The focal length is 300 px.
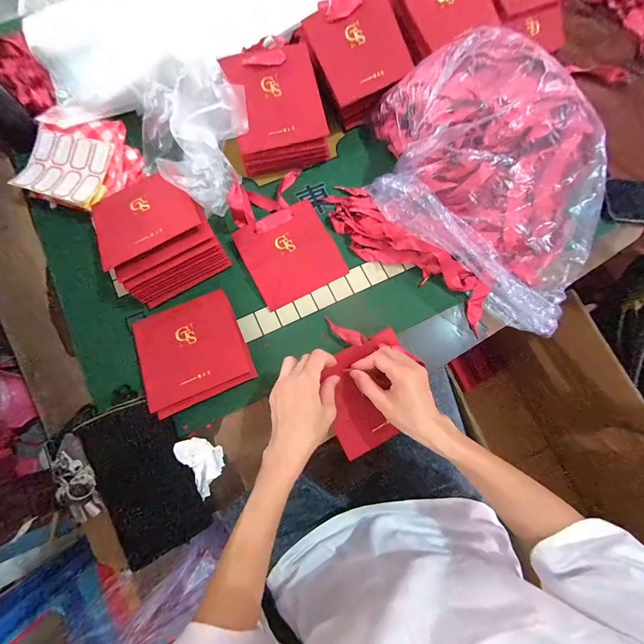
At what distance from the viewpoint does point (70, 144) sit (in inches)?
18.79

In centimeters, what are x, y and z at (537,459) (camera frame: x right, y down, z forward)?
(52.0, 33.2, 72.0)

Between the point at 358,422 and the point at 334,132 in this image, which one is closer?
the point at 358,422

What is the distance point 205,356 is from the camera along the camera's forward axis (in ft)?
1.389

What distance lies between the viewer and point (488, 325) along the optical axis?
458 millimetres

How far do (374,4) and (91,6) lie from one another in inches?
21.56

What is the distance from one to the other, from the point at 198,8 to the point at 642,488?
1.273 m

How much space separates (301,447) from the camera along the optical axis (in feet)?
1.069

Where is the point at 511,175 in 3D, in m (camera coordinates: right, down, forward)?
(0.252, -0.194, 0.396)

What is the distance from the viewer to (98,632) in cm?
54.7

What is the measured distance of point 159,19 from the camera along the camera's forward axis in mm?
581

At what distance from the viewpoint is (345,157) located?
0.533 meters

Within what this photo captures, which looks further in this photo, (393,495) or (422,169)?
(393,495)

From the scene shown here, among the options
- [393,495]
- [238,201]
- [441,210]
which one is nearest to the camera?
[441,210]

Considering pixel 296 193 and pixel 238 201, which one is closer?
pixel 238 201

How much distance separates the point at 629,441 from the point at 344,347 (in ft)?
1.932

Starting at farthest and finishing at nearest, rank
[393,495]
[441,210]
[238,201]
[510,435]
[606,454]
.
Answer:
[510,435] → [606,454] → [393,495] → [238,201] → [441,210]

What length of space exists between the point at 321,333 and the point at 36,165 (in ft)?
1.731

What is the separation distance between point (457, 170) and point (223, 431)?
18.85 inches

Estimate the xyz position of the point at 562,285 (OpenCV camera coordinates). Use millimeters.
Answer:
(341, -52, 422)

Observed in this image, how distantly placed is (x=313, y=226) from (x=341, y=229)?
0.047 meters

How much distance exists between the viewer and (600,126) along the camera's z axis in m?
0.398

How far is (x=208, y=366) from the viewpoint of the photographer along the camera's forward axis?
41.9cm
